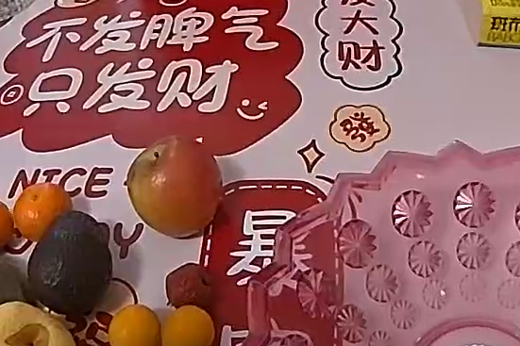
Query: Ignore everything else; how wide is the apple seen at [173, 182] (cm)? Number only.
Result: 6.8
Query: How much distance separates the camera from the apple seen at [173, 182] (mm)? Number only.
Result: 375
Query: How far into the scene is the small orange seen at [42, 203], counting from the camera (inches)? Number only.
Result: 15.3
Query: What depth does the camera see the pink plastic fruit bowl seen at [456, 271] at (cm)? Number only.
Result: 36.7
